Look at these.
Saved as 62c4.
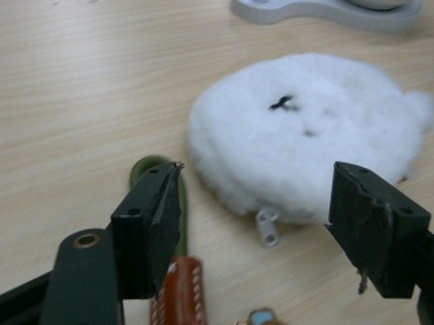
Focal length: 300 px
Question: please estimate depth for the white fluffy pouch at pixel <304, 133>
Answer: 0.171 metres.

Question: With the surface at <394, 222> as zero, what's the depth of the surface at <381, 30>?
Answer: 0.249 metres.

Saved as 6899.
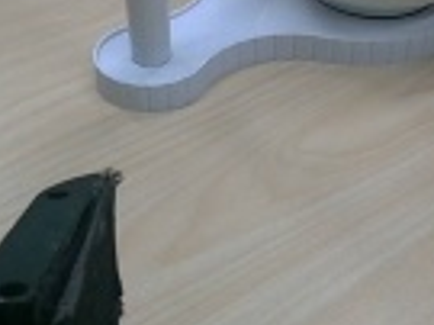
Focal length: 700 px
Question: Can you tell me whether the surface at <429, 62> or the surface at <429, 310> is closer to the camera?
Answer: The surface at <429, 310>.

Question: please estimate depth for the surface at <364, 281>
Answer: 0.262 metres.

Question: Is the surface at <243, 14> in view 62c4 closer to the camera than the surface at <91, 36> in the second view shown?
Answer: Yes.

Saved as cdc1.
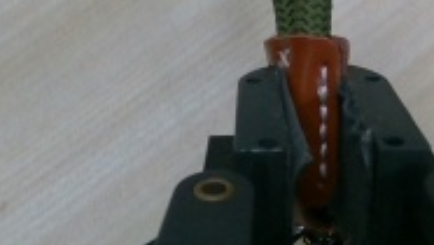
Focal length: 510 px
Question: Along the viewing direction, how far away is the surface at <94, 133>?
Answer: 0.154 metres.

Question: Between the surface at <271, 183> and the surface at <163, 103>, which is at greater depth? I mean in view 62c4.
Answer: The surface at <163, 103>.

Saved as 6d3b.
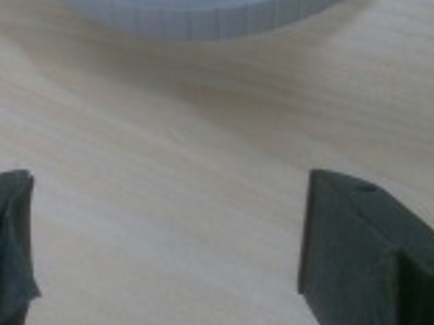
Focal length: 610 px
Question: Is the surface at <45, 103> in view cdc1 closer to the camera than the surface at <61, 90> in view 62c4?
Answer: Yes.

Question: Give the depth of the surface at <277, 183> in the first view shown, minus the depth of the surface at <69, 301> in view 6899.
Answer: 0.070 metres.

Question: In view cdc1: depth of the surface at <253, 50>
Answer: 0.155 metres.

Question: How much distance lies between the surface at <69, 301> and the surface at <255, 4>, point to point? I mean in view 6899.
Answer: 0.325 metres.

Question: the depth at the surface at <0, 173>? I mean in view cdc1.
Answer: 0.154 metres.

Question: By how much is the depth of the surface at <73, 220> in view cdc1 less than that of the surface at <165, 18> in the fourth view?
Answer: 0.076 metres.

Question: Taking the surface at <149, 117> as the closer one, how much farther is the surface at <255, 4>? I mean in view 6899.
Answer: 0.051 metres.

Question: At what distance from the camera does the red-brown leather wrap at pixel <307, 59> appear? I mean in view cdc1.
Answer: 0.095 metres.

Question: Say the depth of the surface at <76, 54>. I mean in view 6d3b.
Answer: 0.230 metres.

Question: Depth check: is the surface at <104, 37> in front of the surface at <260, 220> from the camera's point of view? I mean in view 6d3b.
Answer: No.

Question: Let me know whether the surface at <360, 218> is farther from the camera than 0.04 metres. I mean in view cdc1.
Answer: Yes.

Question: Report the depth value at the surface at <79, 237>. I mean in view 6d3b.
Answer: 0.190 metres.

